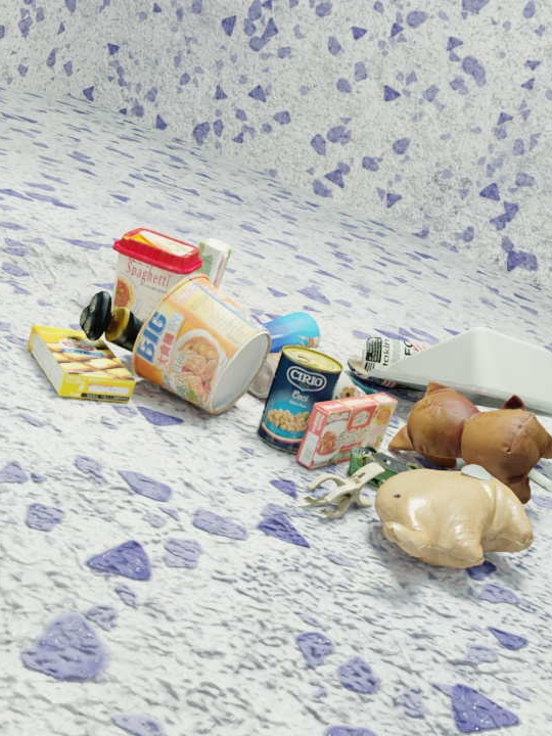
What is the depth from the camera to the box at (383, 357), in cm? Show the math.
Edge pixels: (352, 369), (423, 346)
Real size across the view ≈ 11.8 cm
Size in pixels = √((423 - 352)² + (369 - 346)²) = 75 px
Focal length ≈ 940 px
Distance = focal length · real size / size in pixels = 940 · 11.8 / 75 = 147.9 cm
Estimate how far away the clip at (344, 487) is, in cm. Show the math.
Edge pixels: (308, 487), (384, 470)
Real size across the view ≈ 8.3 cm
Size in pixels = √((384 - 308)² + (487 - 470)²) = 78 px
Distance = focal length · real size / size in pixels = 940 · 8.3 / 78 = 100.0 cm
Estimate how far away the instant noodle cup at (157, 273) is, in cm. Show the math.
Edge pixels: (145, 228), (145, 320)
Real size across the view ≈ 13.3 cm
Size in pixels = 320 - 228 = 92 px
Distance = focal length · real size / size in pixels = 940 · 13.3 / 92 = 135.9 cm
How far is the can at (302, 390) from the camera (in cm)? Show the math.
Edge pixels: (315, 349), (281, 449)
Real size across the view ≈ 12.5 cm
Size in pixels = √((315 - 281)² + (449 - 349)²) = 106 px
Distance = focal length · real size / size in pixels = 940 · 12.5 / 106 = 110.8 cm
